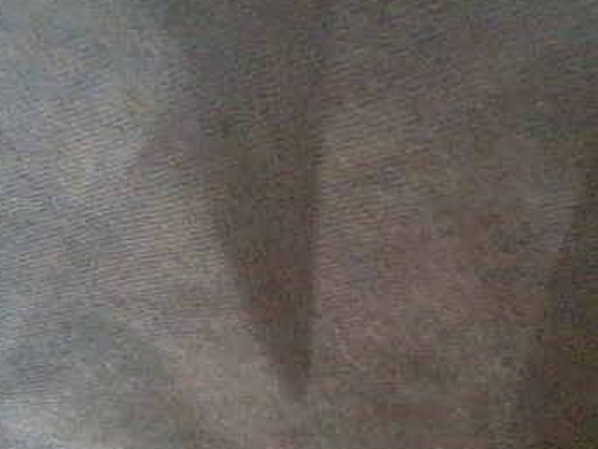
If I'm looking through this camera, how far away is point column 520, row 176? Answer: About 7.7 cm.
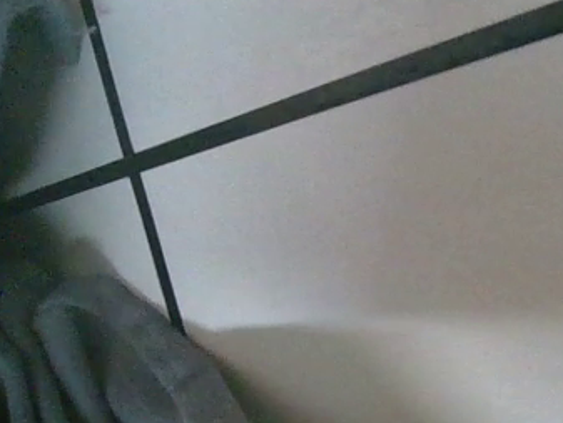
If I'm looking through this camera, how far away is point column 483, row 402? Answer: About 9.6 cm.
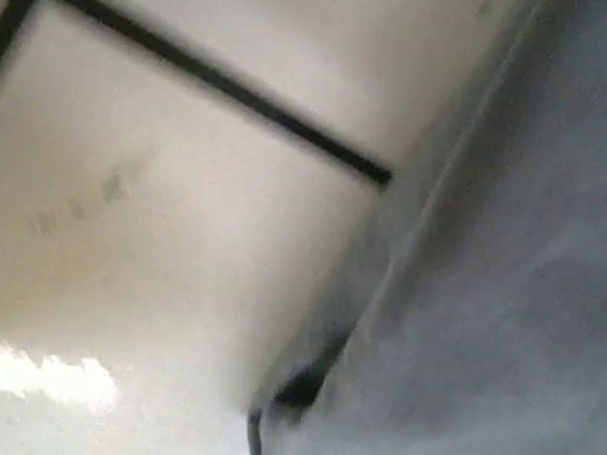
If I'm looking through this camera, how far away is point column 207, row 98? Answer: About 9.9 cm.
